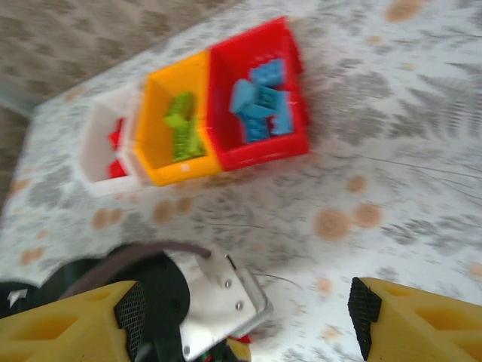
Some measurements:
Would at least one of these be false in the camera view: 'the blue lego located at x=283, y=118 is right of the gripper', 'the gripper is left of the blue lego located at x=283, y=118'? no
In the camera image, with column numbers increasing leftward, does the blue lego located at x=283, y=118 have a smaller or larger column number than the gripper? smaller
